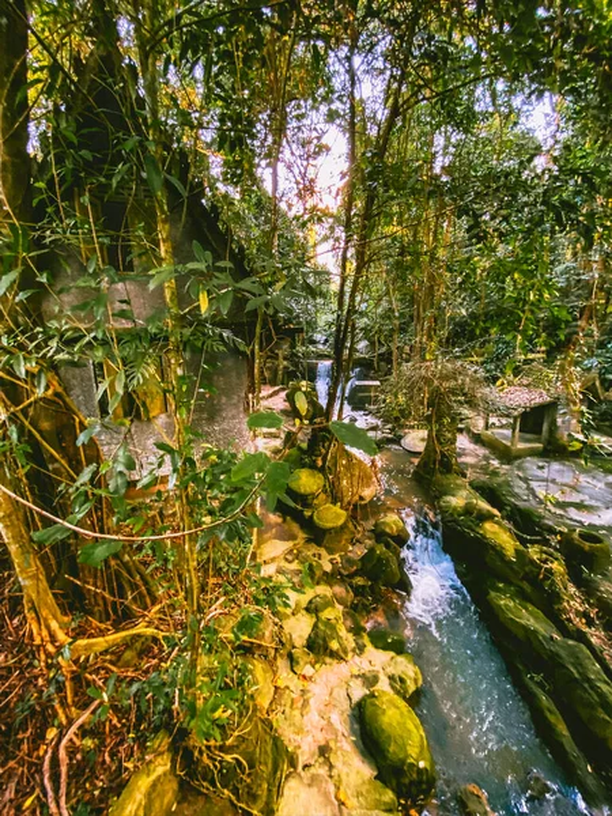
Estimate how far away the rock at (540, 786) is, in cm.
371.5
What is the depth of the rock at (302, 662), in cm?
412.9
